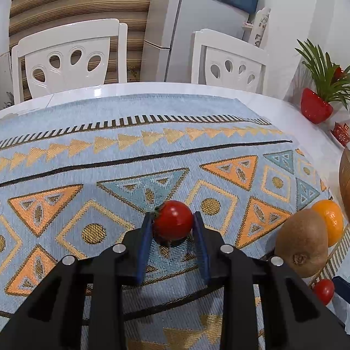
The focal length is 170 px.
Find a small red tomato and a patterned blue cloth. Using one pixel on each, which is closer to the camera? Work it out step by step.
Small red tomato: at (173, 223), depth ≈ 10.7 cm
Patterned blue cloth: at (117, 153), depth ≈ 16.2 cm
Compare the depths: 10.7 < 16.2
Closer: small red tomato
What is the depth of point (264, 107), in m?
0.40
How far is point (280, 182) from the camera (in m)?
0.18
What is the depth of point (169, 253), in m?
0.12
